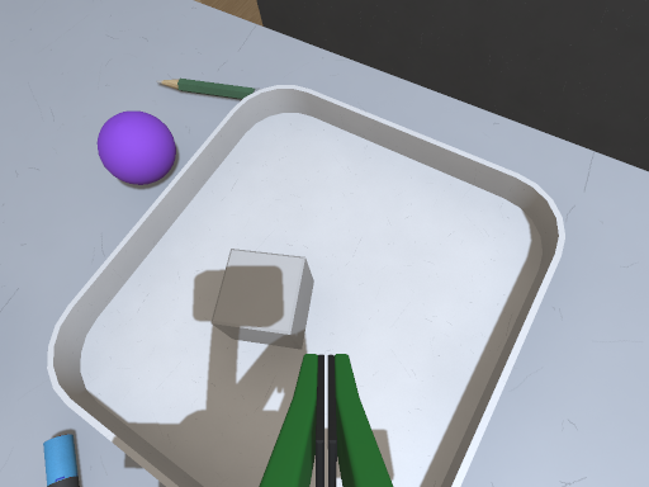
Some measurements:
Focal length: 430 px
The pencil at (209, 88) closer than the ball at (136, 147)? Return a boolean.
false
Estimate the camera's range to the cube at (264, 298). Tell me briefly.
Somewhere near 220 mm.
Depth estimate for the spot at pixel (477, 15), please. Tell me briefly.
Approximately 616 mm.
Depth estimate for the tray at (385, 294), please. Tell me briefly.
Roughly 258 mm.
